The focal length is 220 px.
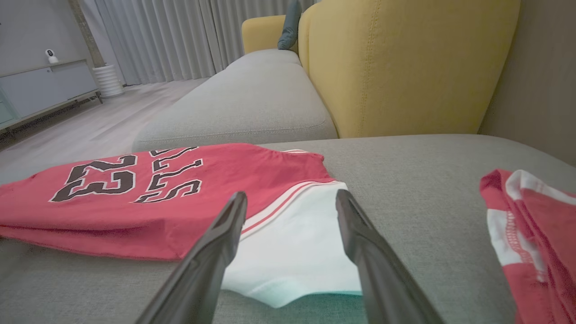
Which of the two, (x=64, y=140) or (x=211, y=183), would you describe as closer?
(x=211, y=183)

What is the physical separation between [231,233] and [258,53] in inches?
92.78

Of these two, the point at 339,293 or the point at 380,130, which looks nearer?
the point at 339,293

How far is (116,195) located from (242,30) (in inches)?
108.43

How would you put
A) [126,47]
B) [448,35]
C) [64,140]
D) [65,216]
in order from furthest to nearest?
[126,47] > [64,140] > [448,35] > [65,216]

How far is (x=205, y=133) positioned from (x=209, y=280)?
54.0cm

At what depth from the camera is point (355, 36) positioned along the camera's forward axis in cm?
43.8

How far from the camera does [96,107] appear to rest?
2.43 metres

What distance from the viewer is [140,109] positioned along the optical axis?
2139 millimetres

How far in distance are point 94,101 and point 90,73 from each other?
0.41m

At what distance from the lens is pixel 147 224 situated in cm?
18.5

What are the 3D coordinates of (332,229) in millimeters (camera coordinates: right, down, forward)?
(37, 42, 185)

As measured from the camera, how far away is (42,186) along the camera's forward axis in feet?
0.80

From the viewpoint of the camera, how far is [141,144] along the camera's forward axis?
1.847 ft

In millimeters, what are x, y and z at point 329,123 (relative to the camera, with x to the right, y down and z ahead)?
(110, -149, 589)

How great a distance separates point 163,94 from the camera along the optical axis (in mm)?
2649

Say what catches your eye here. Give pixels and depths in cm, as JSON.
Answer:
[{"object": "yellow backrest", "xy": [405, 63], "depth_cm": 41.4}]

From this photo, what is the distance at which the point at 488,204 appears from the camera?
0.16 m
